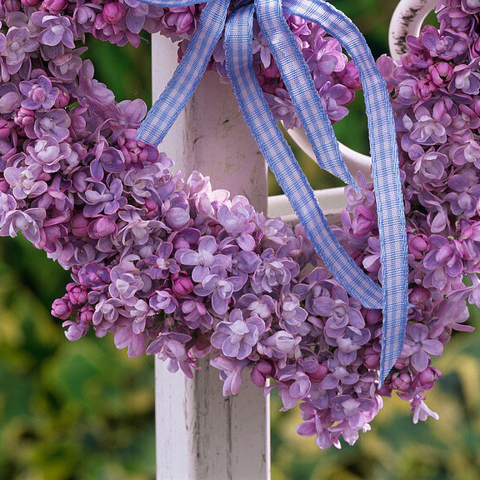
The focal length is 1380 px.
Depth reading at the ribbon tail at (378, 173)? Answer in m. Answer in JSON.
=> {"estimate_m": 0.652}
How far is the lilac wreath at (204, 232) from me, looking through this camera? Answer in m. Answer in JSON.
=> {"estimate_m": 0.670}
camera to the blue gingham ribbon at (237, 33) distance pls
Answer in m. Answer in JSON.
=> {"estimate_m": 0.640}
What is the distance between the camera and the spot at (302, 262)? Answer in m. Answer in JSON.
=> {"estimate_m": 0.686}
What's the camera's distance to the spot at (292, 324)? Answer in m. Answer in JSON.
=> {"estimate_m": 0.665}
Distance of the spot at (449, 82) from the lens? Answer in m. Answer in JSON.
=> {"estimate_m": 0.660}
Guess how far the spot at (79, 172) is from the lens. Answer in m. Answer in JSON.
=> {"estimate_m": 0.651}
